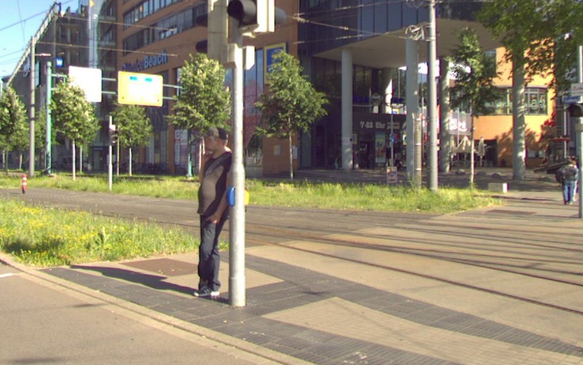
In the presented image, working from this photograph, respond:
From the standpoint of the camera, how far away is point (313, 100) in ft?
128

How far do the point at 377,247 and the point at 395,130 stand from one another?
4248 centimetres

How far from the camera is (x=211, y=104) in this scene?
1133 inches

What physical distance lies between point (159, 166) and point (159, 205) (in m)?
42.5

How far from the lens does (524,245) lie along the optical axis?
41.6 feet

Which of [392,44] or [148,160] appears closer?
[392,44]

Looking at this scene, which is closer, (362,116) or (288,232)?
(288,232)

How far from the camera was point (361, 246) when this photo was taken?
1211cm

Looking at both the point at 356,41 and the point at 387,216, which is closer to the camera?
the point at 387,216

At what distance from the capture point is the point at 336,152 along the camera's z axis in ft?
172

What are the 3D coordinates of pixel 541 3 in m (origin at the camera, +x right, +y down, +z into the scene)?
(11.44, -8.05, 29.49)

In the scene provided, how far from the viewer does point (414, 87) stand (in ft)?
136

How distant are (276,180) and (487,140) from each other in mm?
35915

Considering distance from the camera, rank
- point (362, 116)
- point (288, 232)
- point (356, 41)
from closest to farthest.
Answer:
point (288, 232) → point (356, 41) → point (362, 116)

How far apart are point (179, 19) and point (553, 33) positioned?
35358 millimetres

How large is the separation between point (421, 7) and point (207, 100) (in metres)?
10.2

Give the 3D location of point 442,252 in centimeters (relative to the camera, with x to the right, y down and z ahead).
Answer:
(265, 119, 1144)

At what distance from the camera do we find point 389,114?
59.2 metres

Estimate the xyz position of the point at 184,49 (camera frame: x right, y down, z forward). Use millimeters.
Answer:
(-10486, -12582, 58820)

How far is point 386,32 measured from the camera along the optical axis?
42591 millimetres

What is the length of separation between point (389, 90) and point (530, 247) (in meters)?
48.0

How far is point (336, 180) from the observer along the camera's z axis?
146ft

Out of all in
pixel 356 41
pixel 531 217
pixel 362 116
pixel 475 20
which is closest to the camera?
pixel 531 217
